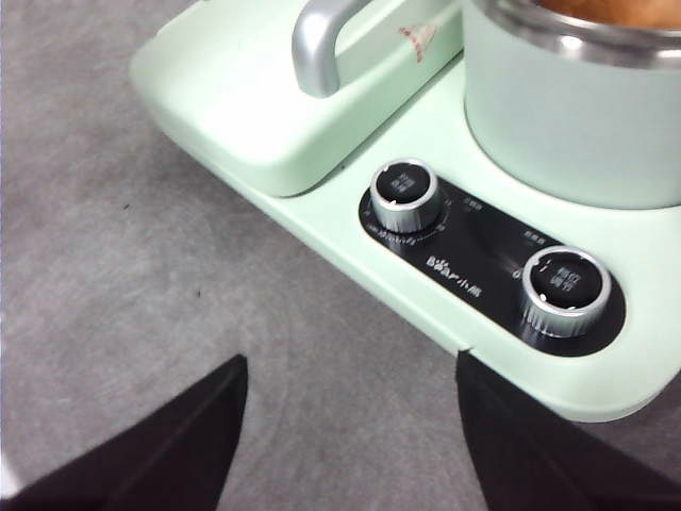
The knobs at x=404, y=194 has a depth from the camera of 228 mm.
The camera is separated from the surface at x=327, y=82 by 249 mm.
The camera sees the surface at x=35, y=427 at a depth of 287 mm.
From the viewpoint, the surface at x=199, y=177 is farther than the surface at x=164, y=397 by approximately 91 mm.
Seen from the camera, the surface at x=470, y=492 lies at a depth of 223 mm.
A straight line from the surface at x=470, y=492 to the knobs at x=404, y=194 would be 142 mm long.
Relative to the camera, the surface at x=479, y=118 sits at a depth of 246 mm.
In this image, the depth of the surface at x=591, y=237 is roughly 218 mm.
